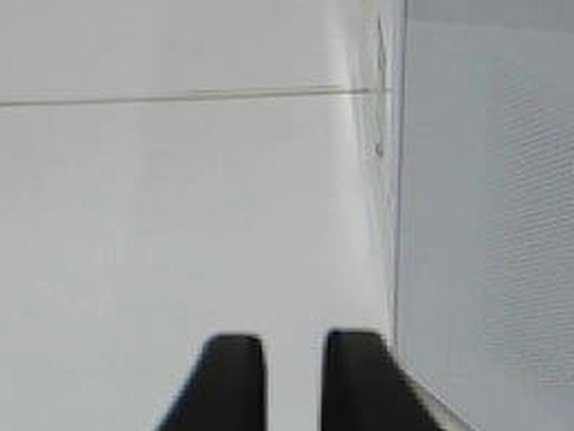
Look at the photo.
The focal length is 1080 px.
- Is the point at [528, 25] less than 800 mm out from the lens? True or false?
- true
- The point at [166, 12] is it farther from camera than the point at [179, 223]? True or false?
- true
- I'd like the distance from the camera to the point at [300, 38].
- about 738 mm
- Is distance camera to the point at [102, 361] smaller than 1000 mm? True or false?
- true
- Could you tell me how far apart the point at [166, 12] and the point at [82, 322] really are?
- about 294 mm
